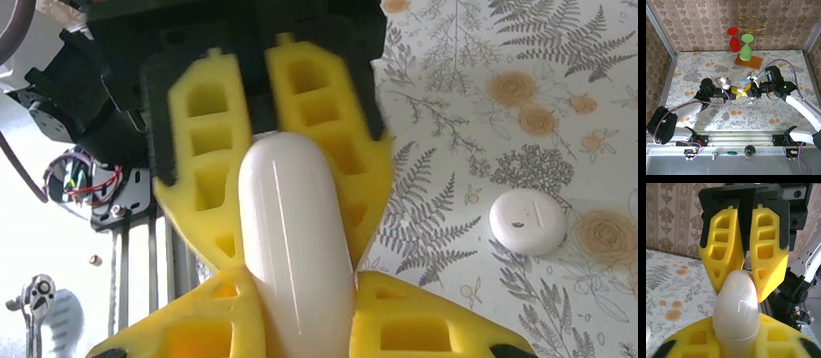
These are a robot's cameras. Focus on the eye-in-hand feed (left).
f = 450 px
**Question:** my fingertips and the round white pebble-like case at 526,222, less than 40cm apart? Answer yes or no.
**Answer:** Yes

